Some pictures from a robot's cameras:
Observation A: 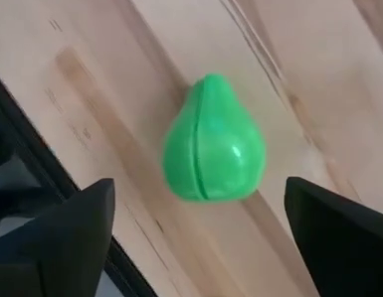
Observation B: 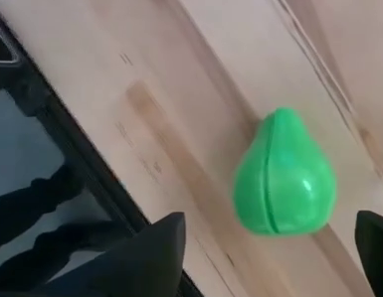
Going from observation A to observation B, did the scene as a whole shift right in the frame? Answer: yes
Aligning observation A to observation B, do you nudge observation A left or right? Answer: right
